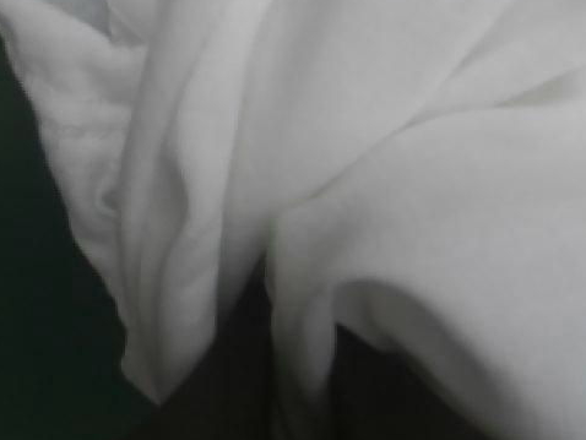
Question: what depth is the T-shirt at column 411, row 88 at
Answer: Approx. 9.4 centimetres

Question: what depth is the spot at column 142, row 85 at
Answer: Approx. 10.2 centimetres

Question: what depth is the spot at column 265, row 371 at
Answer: Approx. 9.0 centimetres

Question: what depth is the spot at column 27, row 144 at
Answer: Approx. 11.8 centimetres

